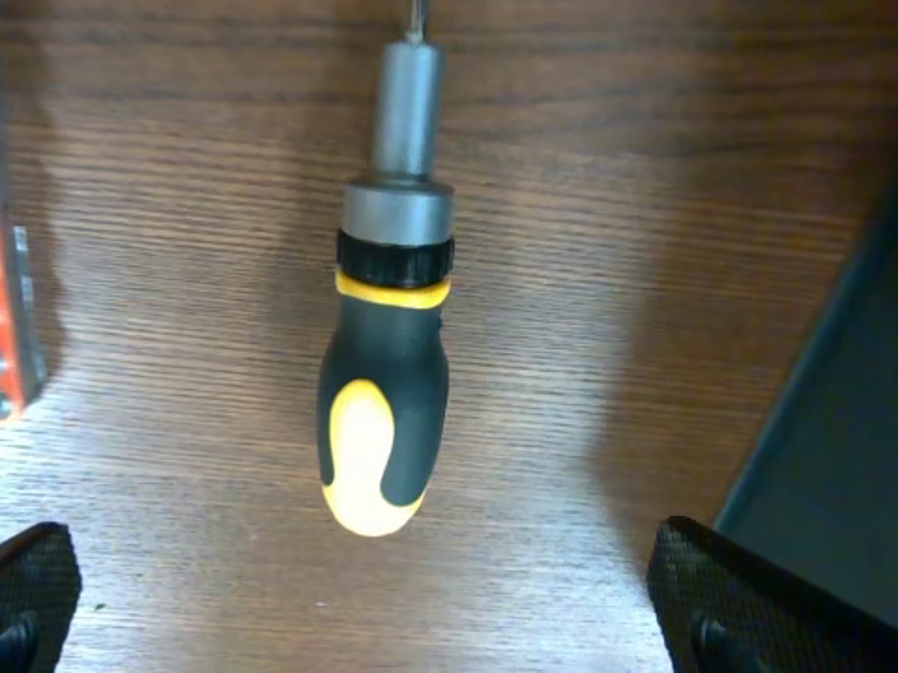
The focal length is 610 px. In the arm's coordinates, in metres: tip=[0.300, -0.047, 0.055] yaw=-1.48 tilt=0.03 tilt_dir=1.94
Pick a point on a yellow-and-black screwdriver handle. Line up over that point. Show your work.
Yellow-and-black screwdriver handle: at (386, 367)
Where the gripper would land: (370, 422)
Offset right in the picture ≈ 0.003 m
Offset up in the picture ≈ 0.012 m
Picture right, in the arm's axes = (cos(yaw), sin(yaw)) = (cos(-1.48), sin(-1.48)) = (0.091, -0.996)
Picture up, in the arm's axes = (-sin(yaw), cos(yaw)) = (0.996, 0.091)
Move = offset right * picture right + offset up * picture up = 0.003 * (0.091, -0.996) + 0.012 * (0.996, 0.091) = (0.012, -0.002) m
New position = tip + move = (0.300, -0.047) + (0.012, -0.002) = (0.312, -0.049) m
Distance to move = sqrt(0.012^2 + (-0.002)^2) = 0.012 m
Lined up before the move (within 0.02 m)? 0.012 < 0.02, so yes
